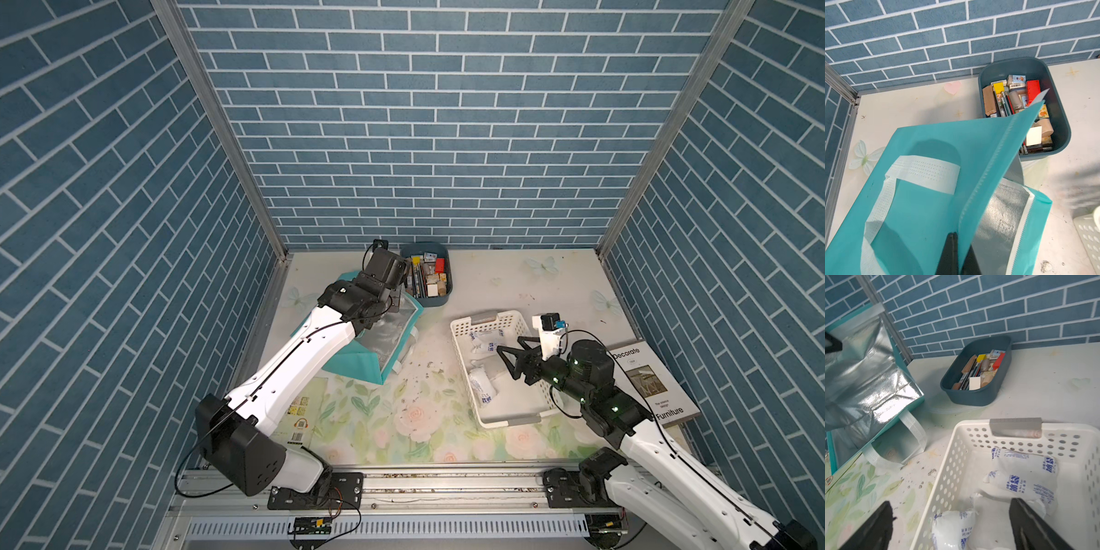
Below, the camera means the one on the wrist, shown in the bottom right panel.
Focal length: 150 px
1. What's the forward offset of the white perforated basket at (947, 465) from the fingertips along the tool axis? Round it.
6 in
